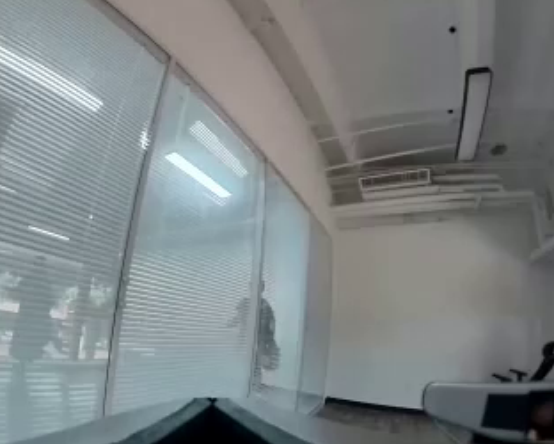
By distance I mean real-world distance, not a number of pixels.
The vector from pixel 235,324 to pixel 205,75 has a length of 1.78 meters.
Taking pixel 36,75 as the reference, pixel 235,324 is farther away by 1.05 meters.
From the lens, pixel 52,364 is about 0.63 meters away.
